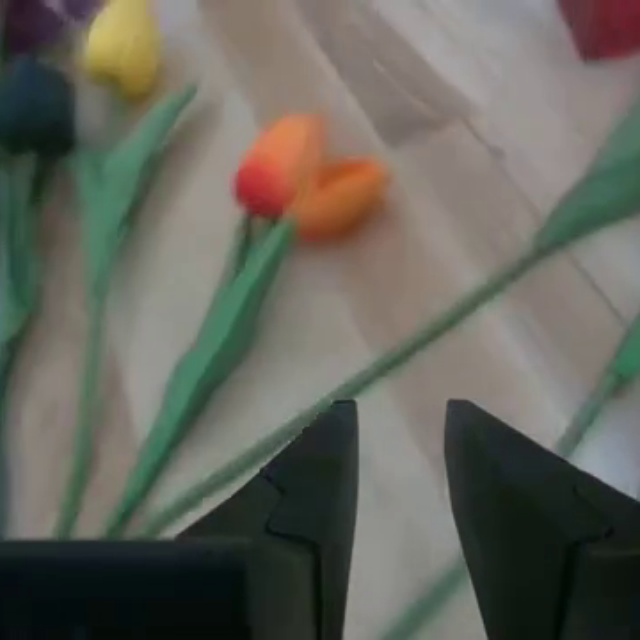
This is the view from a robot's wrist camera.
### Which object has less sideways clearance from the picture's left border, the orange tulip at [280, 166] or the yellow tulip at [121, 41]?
the yellow tulip

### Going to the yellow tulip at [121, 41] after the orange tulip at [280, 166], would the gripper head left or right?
left

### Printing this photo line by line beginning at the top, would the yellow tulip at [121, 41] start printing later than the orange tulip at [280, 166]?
no

